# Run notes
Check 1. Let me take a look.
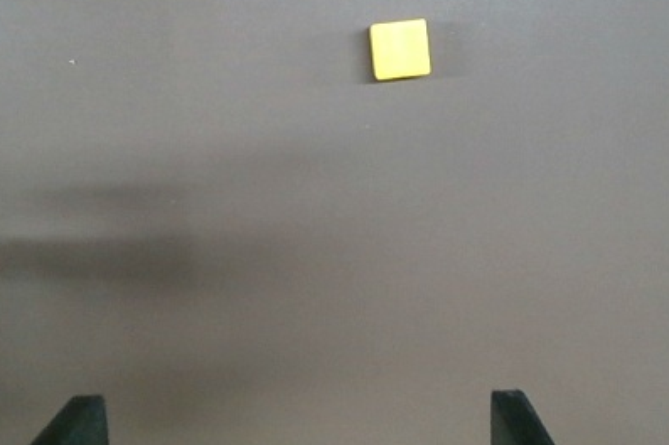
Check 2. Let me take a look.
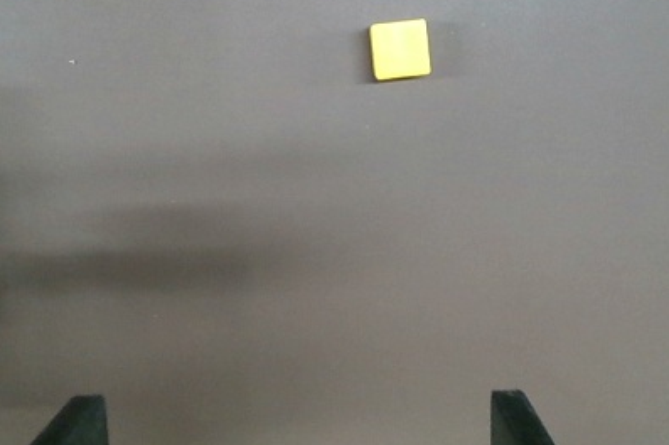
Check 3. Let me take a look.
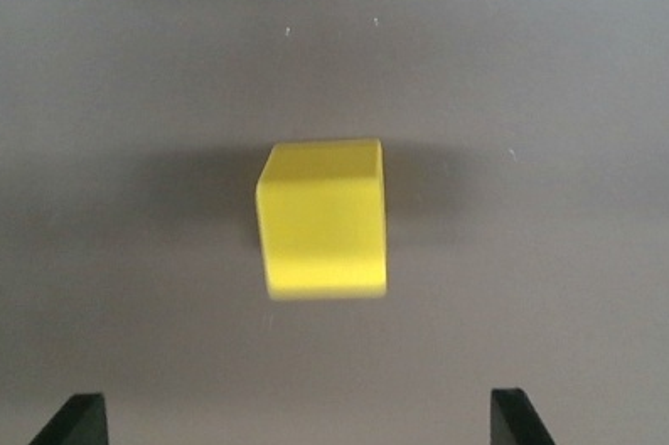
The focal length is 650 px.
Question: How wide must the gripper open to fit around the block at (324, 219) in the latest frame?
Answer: About 5.2 centimetres

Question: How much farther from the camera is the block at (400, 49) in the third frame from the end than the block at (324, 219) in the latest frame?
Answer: 33.1 centimetres

